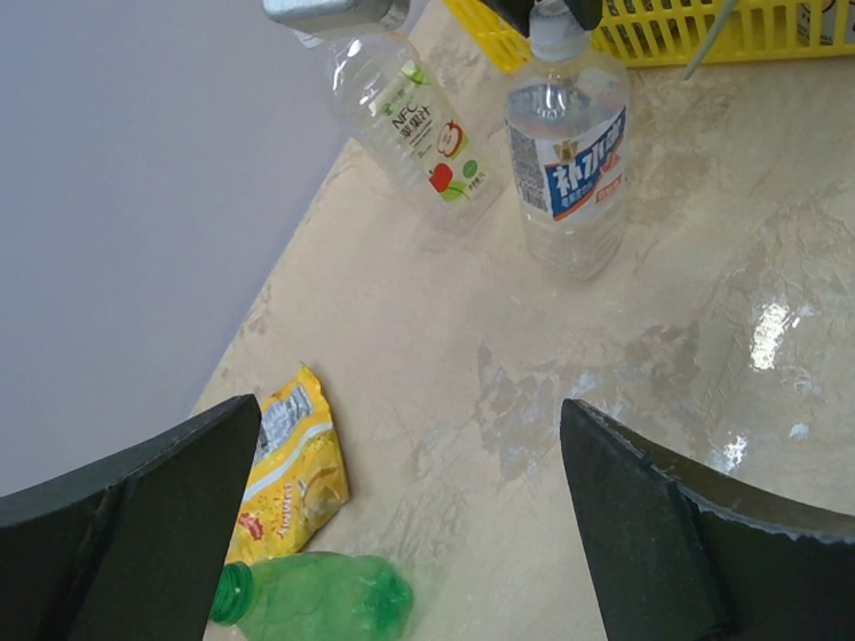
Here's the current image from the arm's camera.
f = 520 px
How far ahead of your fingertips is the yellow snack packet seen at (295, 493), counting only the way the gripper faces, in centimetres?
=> 11.6 centimetres.
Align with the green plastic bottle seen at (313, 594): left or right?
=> Left.
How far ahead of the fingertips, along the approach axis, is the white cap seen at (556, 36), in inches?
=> 8.1 inches.
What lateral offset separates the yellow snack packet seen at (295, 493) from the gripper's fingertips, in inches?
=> 4.6 inches left.
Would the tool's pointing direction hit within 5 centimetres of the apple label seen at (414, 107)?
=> No.
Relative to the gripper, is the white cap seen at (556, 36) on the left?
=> No.
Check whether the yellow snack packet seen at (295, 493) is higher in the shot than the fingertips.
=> No.
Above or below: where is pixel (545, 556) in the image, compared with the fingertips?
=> Below.
